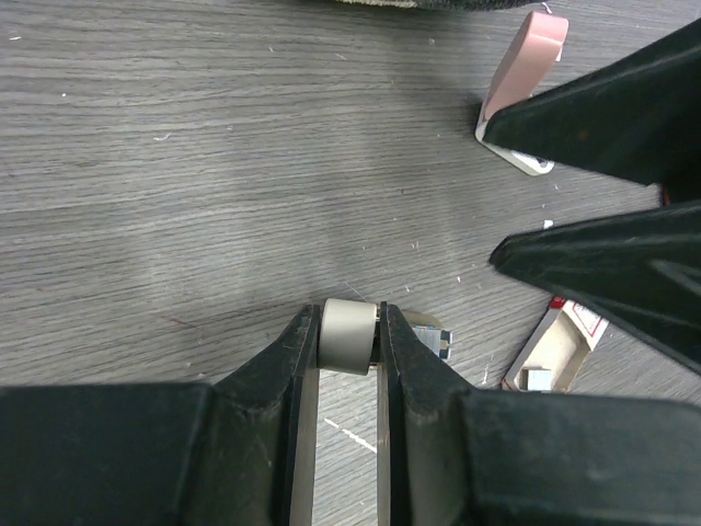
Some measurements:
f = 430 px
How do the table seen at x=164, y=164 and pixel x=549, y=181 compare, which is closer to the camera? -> the table seen at x=164, y=164
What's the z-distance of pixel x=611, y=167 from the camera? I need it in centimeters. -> 15.7 centimeters
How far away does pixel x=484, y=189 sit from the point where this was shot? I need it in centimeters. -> 24.6 centimeters
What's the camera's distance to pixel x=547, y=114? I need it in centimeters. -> 14.1 centimeters
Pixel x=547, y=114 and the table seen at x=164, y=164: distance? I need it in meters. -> 0.140 meters
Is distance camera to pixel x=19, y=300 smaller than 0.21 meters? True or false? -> true
